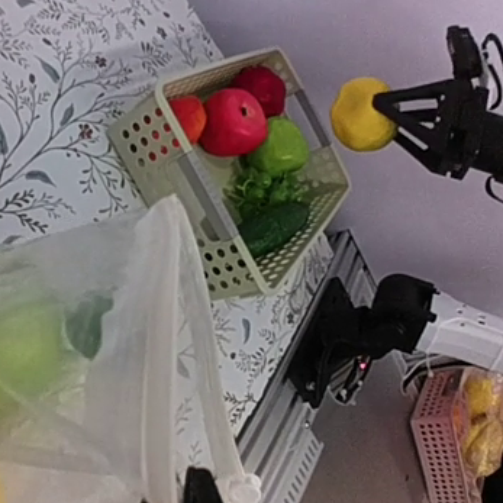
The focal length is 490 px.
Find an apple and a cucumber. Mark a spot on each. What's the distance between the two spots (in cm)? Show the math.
Apple: pixel (237, 126), depth ≈ 50.6 cm
Cucumber: pixel (268, 229), depth ≈ 48.8 cm
Gap across the image ≈ 11.2 cm
Depth gap = 50.6 - 48.8 = 1.8 cm
Total distance = √(gap across the image² + depth gap²) = √(11.2² + 1.8²) = 11.3 cm
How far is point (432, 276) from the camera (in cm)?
73.3
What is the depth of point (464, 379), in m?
0.756
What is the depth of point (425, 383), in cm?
82.3
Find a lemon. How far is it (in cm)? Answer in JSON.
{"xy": [366, 131], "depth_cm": 43.2}
